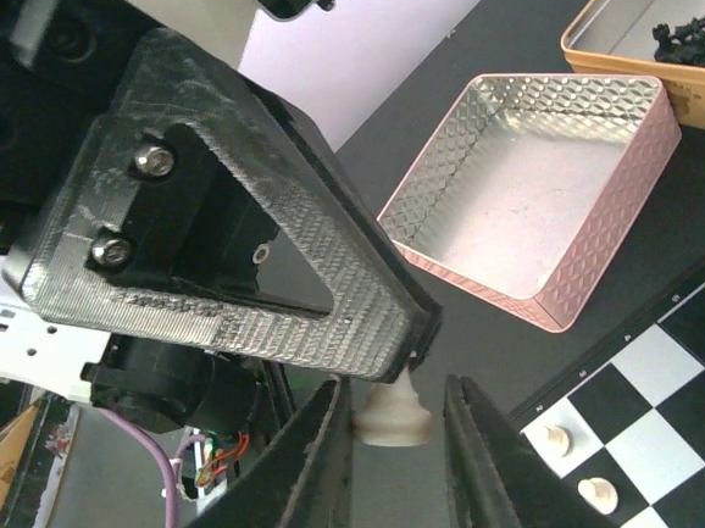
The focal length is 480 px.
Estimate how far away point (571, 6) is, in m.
0.471
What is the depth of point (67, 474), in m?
0.625
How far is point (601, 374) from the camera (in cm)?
26.1
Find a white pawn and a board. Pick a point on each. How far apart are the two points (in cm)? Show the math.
White pawn: pixel (392, 418), depth ≈ 8.8 cm
Board: pixel (667, 412), depth ≈ 23.2 cm
Offset in the image plane ≈ 14.7 cm
Depth offset = 23.2 − 8.8 = 14.4 cm
Total distance = √(offset in the image plane² + depth offset²) = √(14.7² + 14.4²) = 20.6 cm
